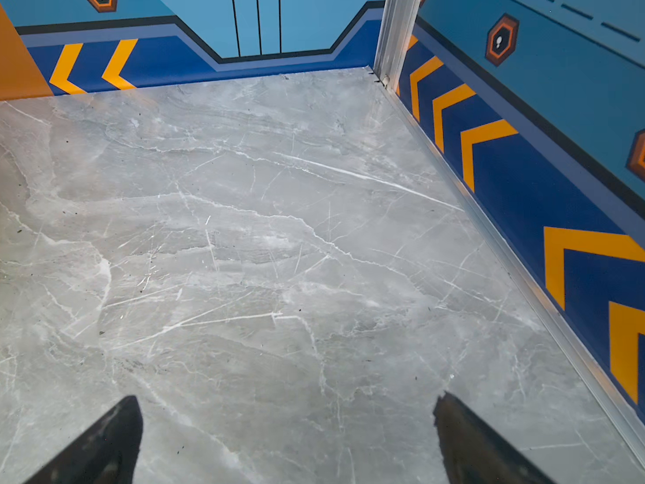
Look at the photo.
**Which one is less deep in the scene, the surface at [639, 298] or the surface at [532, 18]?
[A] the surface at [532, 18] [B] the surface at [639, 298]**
[B] the surface at [639, 298]

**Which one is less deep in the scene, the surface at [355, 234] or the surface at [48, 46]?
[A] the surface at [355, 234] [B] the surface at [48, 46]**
[A] the surface at [355, 234]

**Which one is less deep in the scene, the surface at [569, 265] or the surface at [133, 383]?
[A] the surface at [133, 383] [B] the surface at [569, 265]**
[A] the surface at [133, 383]

